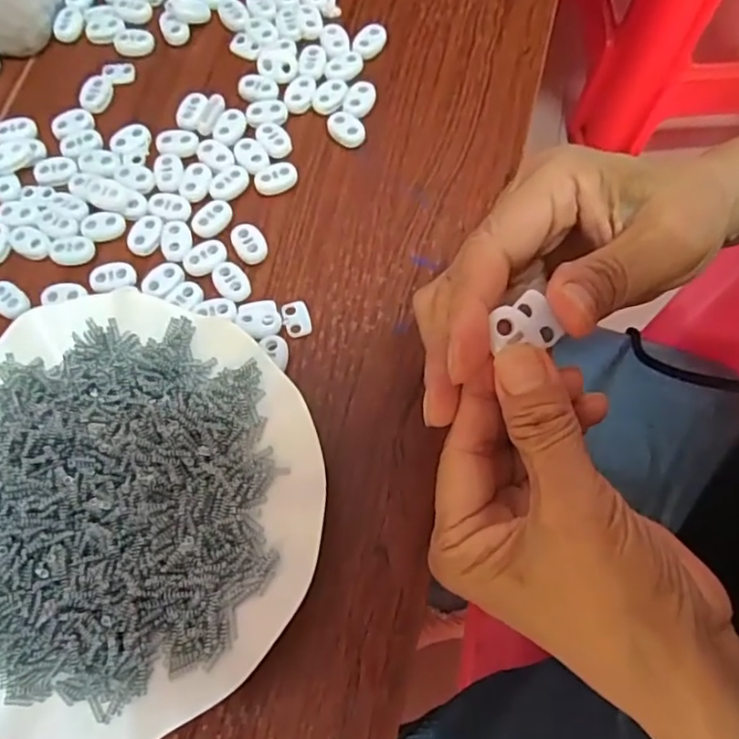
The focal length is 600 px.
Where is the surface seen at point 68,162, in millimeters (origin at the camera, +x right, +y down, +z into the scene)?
(-161, -107, 339)

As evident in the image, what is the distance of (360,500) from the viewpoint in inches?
10.45

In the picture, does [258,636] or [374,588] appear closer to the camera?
[258,636]

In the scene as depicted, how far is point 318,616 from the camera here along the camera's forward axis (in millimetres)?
246

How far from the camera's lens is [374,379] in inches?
11.44

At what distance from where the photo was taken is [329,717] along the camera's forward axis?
0.745 ft

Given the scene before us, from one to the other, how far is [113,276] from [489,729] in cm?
34.1

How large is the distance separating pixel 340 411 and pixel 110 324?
4.41 inches

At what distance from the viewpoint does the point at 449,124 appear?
13.88 inches

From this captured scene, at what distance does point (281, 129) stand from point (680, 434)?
30.3 cm

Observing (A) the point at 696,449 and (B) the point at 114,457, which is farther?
(A) the point at 696,449

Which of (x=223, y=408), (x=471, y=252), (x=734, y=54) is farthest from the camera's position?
(x=734, y=54)

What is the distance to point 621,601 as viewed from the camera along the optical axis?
6.36 inches

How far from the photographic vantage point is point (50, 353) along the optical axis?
10.85 inches

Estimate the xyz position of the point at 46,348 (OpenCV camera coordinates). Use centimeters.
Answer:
(-14.7, -0.8, 27.6)

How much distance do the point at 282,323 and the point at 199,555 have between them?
11.9cm

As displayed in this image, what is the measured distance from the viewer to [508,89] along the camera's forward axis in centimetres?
36.0

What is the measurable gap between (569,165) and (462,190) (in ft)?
0.396

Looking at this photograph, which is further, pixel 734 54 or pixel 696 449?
pixel 734 54

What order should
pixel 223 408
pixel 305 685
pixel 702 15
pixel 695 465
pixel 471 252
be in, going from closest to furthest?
pixel 471 252 → pixel 305 685 → pixel 223 408 → pixel 695 465 → pixel 702 15

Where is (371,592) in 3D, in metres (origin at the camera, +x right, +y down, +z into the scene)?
(0.001, 0.096, 0.247)

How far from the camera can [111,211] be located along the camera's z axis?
12.73 inches

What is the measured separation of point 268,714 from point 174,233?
0.234 m
